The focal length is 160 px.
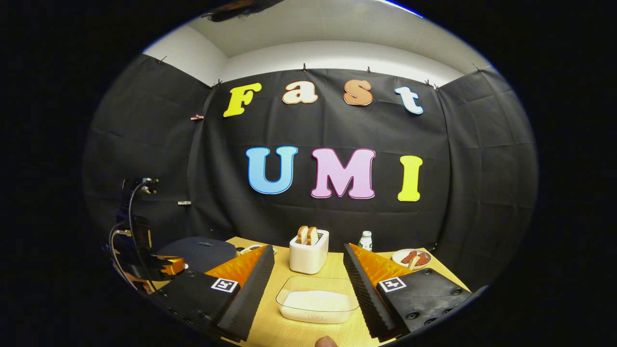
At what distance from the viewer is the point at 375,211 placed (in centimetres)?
80.9

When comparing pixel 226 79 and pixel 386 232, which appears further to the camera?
pixel 226 79

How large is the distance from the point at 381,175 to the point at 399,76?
1.005 m

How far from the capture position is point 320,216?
85.1 cm

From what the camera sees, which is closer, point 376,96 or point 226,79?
point 376,96

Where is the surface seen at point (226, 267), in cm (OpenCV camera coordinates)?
(-6.0, 7.5, 8.4)

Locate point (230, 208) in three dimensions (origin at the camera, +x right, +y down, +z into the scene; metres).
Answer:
(-0.510, 0.234, 0.896)

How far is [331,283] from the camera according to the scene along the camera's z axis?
1.363 feet

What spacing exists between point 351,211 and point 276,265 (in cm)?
51.1

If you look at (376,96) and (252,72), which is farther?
(252,72)

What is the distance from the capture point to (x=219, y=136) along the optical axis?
3.073 ft

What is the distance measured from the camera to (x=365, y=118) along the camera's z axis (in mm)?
868

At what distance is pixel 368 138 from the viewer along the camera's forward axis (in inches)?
33.64

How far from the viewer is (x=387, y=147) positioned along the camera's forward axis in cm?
83.3

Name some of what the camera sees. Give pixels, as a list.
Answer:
- rice container [318, 299]

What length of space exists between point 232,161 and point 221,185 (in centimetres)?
19.6

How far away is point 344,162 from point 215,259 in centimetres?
79.5

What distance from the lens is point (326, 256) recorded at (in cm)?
65.4
